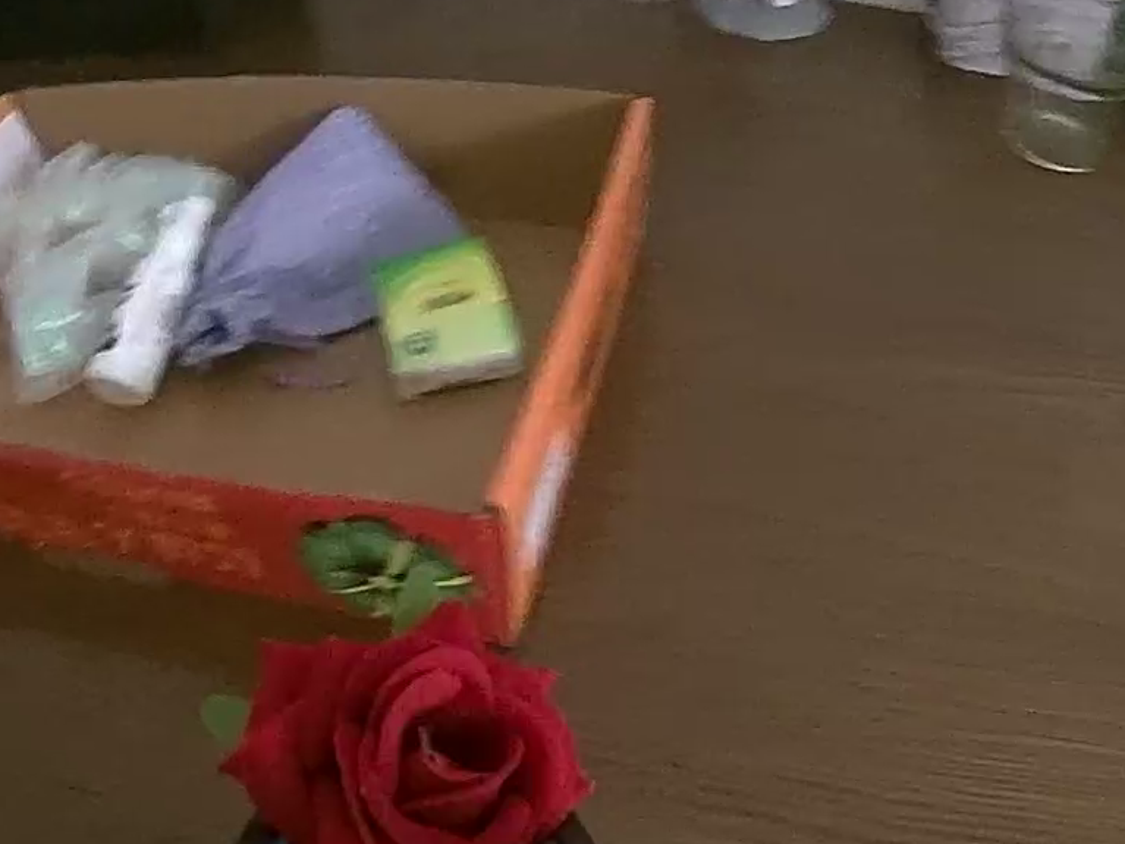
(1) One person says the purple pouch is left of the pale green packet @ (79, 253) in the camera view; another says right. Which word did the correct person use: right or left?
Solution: right
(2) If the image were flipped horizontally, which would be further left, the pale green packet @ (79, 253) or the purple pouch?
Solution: the purple pouch
